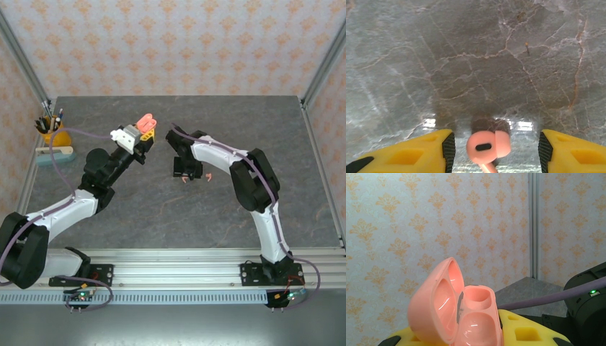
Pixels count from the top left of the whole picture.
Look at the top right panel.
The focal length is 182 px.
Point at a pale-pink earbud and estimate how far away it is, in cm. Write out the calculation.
Position in the image: (485, 145)
Opposite edges: (478, 165), (497, 130)
Apparent size = sqrt((497 - 478)^2 + (165 - 130)^2) = 40 px
Physical size: about 1.9 cm
Distance from the camera = focal length * physical size / apparent size = 182 * 1.9 / 40 = 8.6 cm
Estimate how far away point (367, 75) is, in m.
0.090
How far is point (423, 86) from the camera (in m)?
0.090
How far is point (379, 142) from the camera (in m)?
0.103
